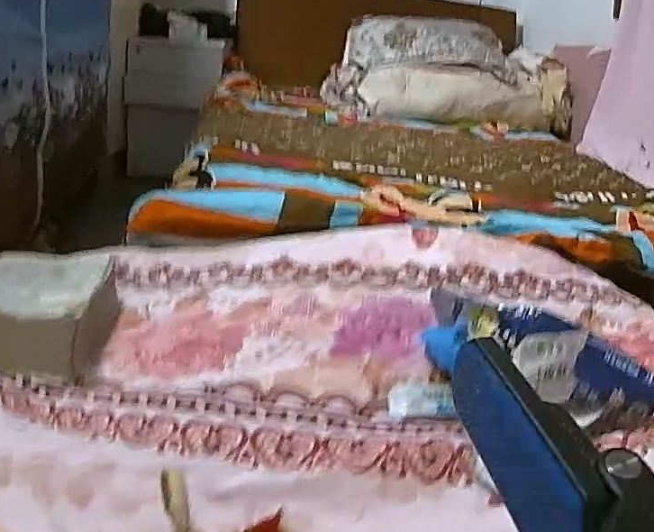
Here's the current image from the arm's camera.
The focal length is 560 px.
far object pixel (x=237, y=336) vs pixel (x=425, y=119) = Pixel (x=425, y=119).
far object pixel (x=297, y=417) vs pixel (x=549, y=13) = Pixel (x=549, y=13).
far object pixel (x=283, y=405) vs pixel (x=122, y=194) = Pixel (x=122, y=194).
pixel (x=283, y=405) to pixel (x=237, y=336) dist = 0.077 meters.
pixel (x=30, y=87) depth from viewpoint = 1.063 meters.
